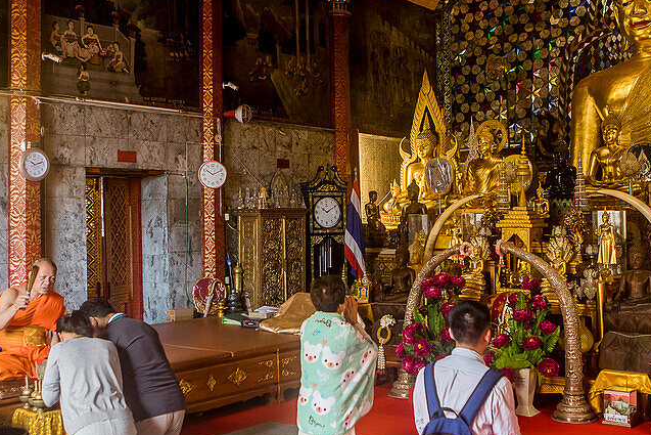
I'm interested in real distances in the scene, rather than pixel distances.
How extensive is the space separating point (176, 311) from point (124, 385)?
3.88m

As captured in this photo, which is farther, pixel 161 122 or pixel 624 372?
pixel 161 122

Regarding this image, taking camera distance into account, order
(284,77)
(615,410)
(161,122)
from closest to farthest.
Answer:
(615,410)
(161,122)
(284,77)

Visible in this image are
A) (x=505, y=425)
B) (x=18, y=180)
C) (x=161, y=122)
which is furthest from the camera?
(x=161, y=122)

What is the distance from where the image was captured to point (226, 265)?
32.1 ft

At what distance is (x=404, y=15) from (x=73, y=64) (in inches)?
259

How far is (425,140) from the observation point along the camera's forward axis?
8235mm

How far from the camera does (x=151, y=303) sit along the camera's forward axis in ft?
30.9

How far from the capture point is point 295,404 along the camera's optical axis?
6486 millimetres

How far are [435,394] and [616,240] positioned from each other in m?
4.45

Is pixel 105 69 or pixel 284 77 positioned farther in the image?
pixel 284 77

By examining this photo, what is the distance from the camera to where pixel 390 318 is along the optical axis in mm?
7008

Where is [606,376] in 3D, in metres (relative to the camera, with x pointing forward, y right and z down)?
(5.91, 2.15, 1.21)

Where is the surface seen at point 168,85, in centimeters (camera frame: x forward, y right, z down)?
(925, -191, -160)

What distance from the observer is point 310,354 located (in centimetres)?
413

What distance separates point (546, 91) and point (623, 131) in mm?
2255

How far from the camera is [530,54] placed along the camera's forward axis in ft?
39.3

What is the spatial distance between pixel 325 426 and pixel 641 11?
25.8 feet

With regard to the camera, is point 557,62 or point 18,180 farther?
point 557,62

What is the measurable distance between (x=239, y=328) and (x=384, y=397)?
61.3 inches

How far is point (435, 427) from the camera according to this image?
3206 millimetres

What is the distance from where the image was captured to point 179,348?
19.7 ft

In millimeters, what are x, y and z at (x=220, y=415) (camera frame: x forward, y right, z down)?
(6088, -841, 1572)
